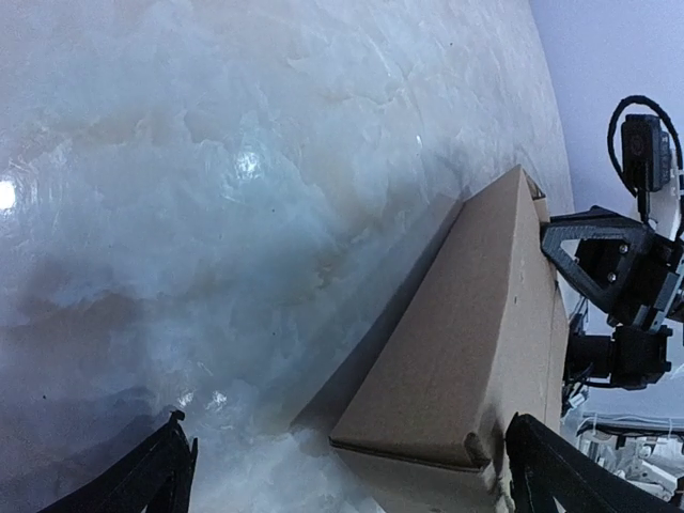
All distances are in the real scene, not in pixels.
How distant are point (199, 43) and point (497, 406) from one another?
15.1 cm

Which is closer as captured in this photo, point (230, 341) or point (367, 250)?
point (230, 341)

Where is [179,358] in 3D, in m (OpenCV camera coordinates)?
(-0.049, 0.030, 0.104)

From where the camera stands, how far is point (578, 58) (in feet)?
1.745

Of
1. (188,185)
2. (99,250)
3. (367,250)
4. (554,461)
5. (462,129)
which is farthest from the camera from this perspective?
(462,129)

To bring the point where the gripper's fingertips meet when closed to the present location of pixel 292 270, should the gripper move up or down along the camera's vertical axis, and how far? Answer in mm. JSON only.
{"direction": "up", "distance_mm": 46}

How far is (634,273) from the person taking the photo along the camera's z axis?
0.205 metres

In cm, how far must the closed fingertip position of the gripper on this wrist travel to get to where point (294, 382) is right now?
4.5

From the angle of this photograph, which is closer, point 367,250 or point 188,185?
point 188,185

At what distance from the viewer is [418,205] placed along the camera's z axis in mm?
196

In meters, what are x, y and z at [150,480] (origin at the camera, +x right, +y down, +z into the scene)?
(-0.046, 0.053, 0.071)

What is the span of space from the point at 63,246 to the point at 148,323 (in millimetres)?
33

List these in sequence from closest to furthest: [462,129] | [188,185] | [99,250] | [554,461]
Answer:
[554,461], [99,250], [188,185], [462,129]

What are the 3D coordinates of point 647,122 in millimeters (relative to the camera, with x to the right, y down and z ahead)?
(206, -91, 186)

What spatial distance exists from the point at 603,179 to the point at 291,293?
0.654 metres

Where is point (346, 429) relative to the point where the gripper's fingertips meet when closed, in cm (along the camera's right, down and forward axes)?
(0.0, 0.8, 2.6)

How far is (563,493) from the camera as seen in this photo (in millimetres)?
63

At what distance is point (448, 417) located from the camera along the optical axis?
0.097 m

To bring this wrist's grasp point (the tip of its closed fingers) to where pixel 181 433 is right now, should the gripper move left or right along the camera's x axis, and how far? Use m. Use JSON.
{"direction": "left", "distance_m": 0.047}

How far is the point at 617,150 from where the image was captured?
51.7cm

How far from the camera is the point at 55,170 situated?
78 mm

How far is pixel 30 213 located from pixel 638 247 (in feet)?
1.004

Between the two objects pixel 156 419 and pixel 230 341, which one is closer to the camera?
pixel 156 419

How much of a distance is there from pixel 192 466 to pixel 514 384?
10.9cm

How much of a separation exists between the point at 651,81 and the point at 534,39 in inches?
9.19

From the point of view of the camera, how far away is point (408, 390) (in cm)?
11.8

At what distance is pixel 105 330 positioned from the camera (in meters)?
0.088
